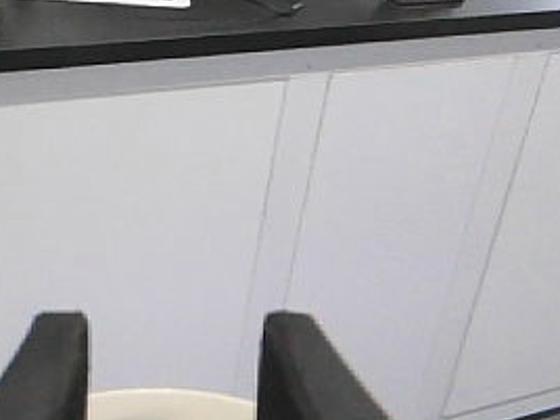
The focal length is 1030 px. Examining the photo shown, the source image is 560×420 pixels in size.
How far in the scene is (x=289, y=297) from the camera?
1.38 m

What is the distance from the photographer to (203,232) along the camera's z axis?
1.25 metres

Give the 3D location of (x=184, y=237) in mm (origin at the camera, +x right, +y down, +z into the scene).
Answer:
(-114, 33, 1237)

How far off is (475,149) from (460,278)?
8.66 inches

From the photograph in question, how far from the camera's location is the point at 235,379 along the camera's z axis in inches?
55.21

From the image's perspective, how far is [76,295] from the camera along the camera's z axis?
1200 mm

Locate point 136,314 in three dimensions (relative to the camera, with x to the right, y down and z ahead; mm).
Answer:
(-175, 129, 1263)

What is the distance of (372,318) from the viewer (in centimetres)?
148.2

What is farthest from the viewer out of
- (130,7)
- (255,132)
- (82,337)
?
(255,132)

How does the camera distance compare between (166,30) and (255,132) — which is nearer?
(166,30)

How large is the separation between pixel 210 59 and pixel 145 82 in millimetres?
78

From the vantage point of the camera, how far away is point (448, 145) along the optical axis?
137.6 centimetres

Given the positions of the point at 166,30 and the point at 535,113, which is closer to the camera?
the point at 166,30

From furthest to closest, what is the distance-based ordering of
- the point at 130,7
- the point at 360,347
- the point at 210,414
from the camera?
the point at 360,347, the point at 130,7, the point at 210,414

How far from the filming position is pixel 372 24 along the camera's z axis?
47.02 inches

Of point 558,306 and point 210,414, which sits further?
point 558,306

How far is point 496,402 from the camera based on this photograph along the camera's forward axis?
1736 mm

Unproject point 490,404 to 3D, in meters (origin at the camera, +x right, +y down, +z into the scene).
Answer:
(0.332, 0.309, 1.729)

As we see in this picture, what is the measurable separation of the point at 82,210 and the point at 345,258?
400mm

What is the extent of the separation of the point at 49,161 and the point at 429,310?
67.1cm

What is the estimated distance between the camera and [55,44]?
39.67 inches

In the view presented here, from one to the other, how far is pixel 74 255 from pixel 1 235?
9.7 cm

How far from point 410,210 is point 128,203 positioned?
0.42 metres
